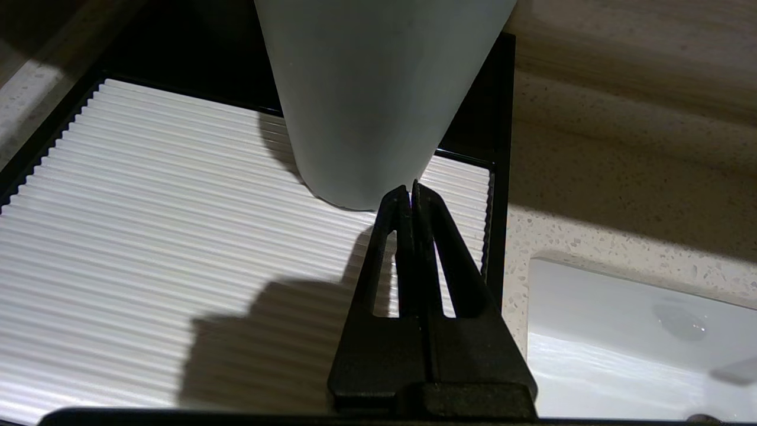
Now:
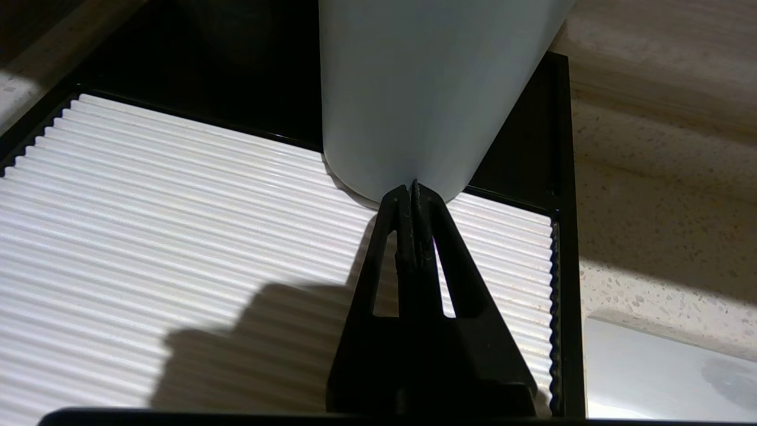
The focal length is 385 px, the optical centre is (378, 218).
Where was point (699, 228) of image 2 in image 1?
[634, 181]
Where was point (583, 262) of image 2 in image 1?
[531, 212]
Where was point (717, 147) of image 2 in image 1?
[649, 111]
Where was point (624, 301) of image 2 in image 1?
[564, 243]
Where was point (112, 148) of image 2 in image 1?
[136, 122]
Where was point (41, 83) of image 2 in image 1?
[65, 70]
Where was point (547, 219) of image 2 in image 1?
[486, 171]
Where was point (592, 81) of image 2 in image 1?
[540, 56]
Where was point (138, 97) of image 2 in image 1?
[153, 80]
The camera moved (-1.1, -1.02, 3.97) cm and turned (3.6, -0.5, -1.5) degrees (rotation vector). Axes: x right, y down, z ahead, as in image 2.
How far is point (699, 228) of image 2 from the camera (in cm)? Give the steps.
Match in image 1: (634, 181)
Lens distortion: small
Without the rotation = (634, 181) rotated by (-3.6, 0.5, 1.5) degrees = (639, 212)
Disparity in x = 639 - 699 = -60 px
Pixels from centre = 639 - 378 = 261 px
Depth = (focal length * move right - pixels from centre * move ahead) / disparity = (385 * (-1.1) - 261 * 3.97) / (-60) = (-423.5 - 1036.17) / (-60) = -1459.67 / (-60) = 24.3 cm
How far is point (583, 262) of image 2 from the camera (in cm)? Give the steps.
Match in image 1: (531, 212)
Lens distortion: small
Without the rotation = (531, 212) rotated by (-3.6, 0.5, 1.5) degrees = (535, 240)
Disparity in x = 535 - 583 = -48 px
Pixels from centre = 535 - 378 = 157 px
Depth = (focal length * move right - pixels from centre * move ahead) / disparity = (385 * (-1.1) - 157 * 3.97) / (-48) = (-423.5 - 623.29) / (-48) = -1046.79 / (-48) = 21.8 cm
